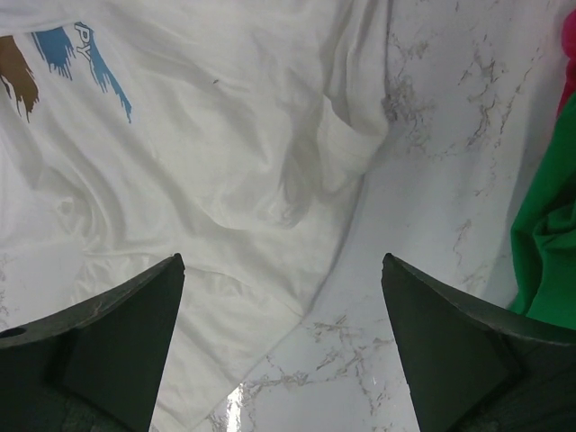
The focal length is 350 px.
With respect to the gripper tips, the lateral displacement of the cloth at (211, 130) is 5 cm left.
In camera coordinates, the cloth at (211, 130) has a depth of 23 cm.
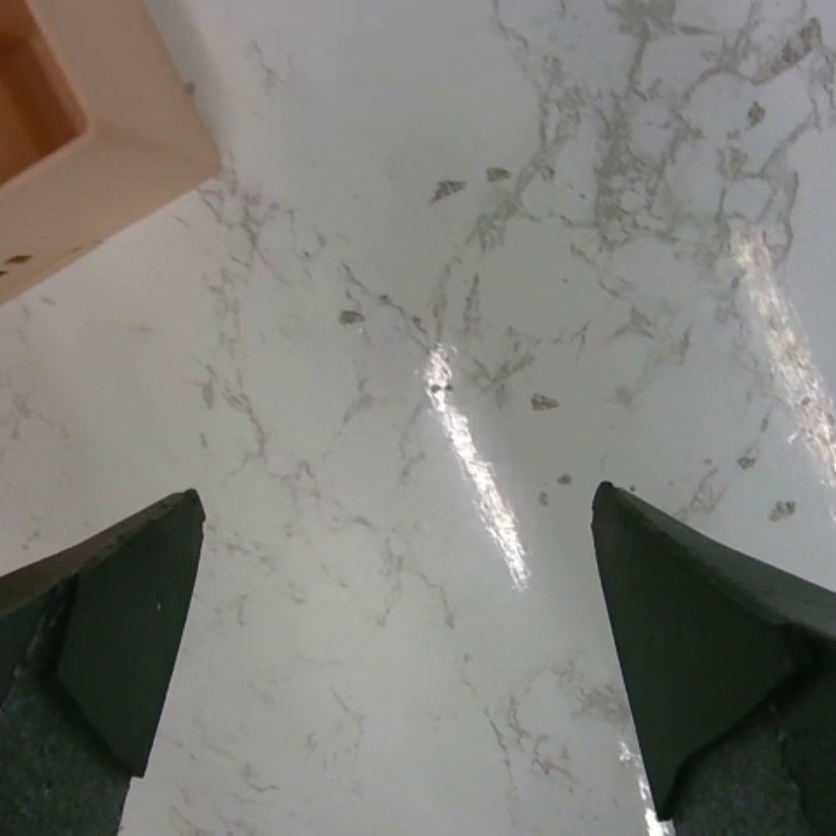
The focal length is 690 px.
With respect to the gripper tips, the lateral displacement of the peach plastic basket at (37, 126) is 15 cm left.
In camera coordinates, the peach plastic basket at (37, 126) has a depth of 28 cm.
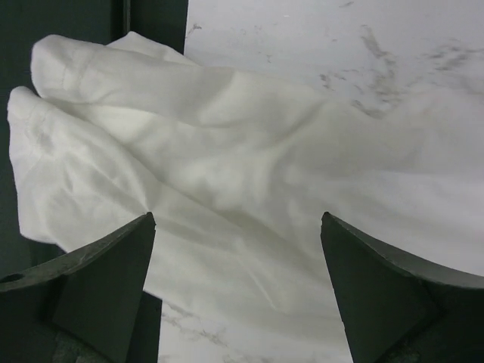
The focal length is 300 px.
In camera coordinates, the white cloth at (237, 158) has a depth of 18 cm.
